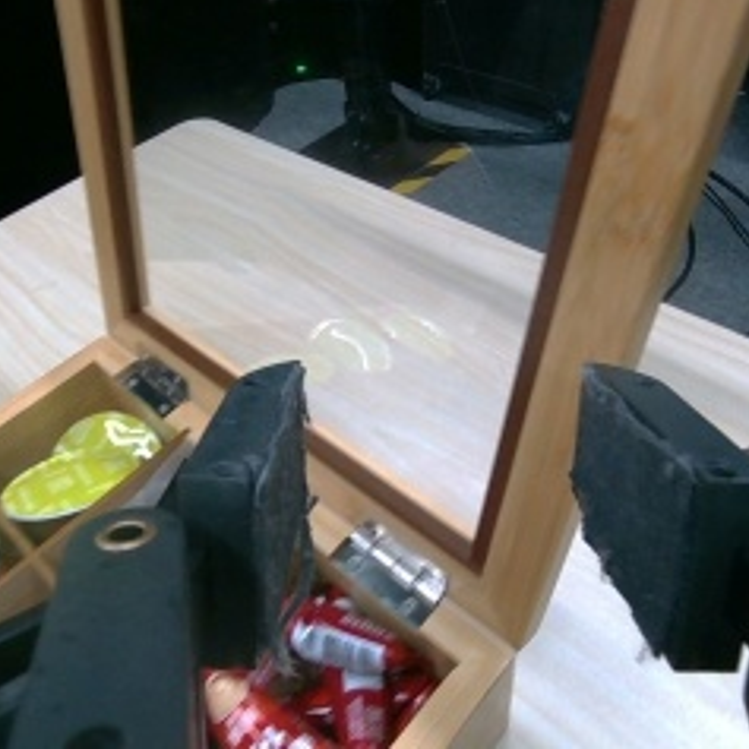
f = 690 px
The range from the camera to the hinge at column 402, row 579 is 223mm.
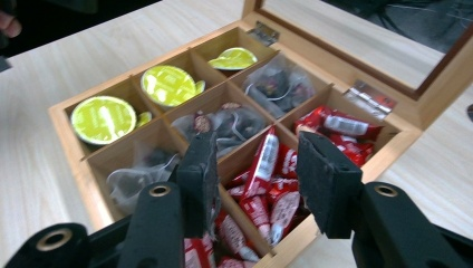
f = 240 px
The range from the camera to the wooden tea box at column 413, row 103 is 187mm.
